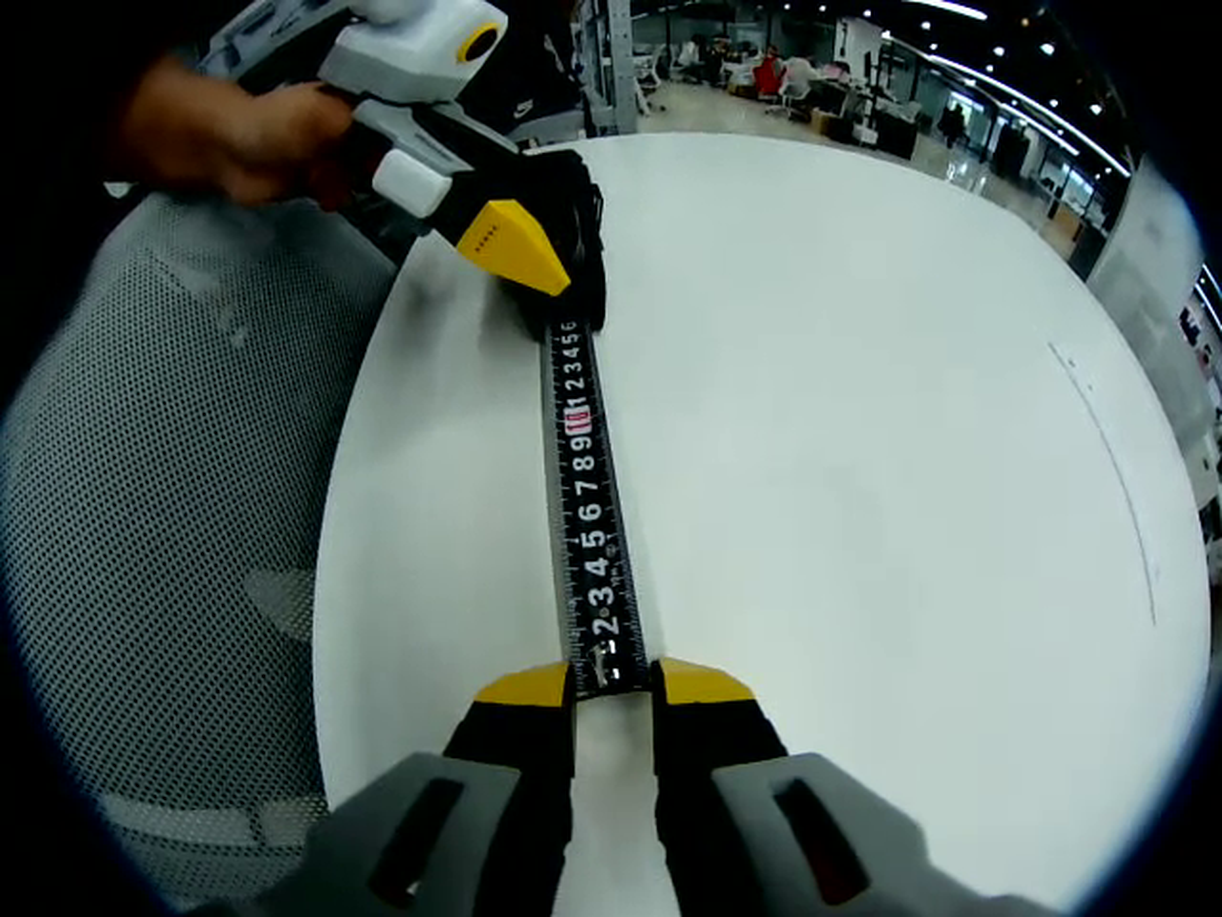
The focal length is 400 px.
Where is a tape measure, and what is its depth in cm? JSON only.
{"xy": [600, 621], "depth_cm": 11.7}
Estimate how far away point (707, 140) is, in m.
0.380
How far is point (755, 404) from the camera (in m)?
0.172
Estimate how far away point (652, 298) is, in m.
0.211
